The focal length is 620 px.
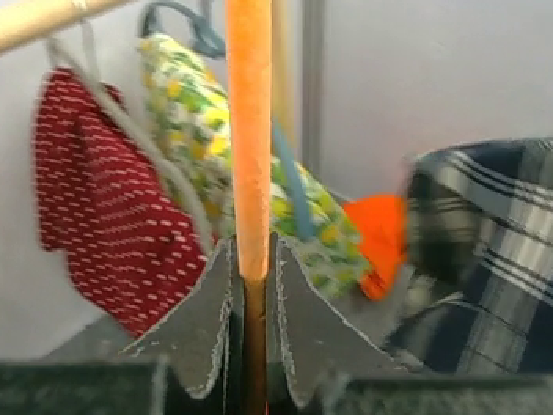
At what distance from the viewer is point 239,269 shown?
0.119 m

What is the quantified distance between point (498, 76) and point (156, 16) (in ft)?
1.559

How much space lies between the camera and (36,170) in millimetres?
640

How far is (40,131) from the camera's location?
0.623 meters

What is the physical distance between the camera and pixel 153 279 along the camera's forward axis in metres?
0.469

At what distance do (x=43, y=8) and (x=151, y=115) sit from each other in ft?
0.962

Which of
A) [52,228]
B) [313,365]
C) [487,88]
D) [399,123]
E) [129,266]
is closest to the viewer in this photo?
[313,365]

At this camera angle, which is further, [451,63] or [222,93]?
[451,63]

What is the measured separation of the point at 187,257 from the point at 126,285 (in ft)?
0.369

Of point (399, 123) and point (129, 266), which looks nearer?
point (129, 266)

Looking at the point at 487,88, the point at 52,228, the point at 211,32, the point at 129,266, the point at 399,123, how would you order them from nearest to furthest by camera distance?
1. the point at 129,266
2. the point at 211,32
3. the point at 52,228
4. the point at 487,88
5. the point at 399,123

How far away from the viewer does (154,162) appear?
510 mm

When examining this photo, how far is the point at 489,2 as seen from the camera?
0.809m

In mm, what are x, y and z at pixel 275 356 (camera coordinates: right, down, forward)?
(0, 19, 81)

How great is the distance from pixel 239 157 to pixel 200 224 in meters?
0.352

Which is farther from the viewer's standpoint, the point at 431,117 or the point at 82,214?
the point at 431,117

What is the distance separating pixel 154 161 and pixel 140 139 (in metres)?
0.033

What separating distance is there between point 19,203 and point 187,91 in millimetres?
280

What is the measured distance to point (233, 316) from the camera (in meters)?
0.097

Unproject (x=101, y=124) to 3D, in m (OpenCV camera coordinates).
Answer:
(-0.160, -0.076, 0.556)

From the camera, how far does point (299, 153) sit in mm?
1195

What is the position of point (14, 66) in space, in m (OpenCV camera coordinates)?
(-0.298, -0.160, 0.686)

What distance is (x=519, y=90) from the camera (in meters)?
0.843
